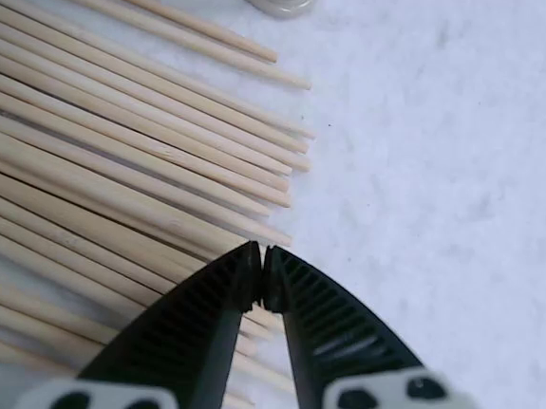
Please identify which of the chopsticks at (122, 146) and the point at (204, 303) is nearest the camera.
the point at (204, 303)
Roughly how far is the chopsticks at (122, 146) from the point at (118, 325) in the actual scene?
approx. 2.9 inches
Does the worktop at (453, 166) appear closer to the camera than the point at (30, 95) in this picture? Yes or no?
no
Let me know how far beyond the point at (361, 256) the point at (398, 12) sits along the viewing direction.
approx. 1.4 inches
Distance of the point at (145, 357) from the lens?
approx. 3.5 inches
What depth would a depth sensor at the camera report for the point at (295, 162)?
approx. 7.8 inches
